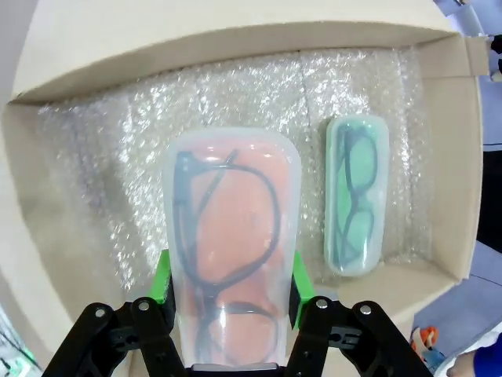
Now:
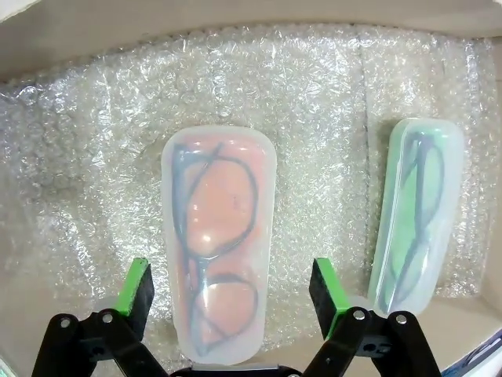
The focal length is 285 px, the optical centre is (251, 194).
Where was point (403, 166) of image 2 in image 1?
[336, 152]
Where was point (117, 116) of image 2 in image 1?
[136, 126]
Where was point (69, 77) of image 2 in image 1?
[103, 99]
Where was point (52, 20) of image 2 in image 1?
[101, 68]
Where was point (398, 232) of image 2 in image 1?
[338, 200]
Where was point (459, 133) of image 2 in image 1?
[384, 124]
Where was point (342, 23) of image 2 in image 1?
[286, 52]
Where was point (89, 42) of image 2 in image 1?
[118, 78]
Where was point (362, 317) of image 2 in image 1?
on the gripper
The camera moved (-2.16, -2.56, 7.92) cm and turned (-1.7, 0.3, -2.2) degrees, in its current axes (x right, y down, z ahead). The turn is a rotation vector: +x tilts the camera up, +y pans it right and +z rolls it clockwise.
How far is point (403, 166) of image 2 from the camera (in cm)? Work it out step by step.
In image 1: (336, 152)
Lens distortion: too large to triangulate
Estimated depth ~ 16.7 cm
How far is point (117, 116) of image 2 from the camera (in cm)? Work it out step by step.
In image 1: (136, 126)
Lens distortion: too large to triangulate
Estimated depth ~ 14.7 cm
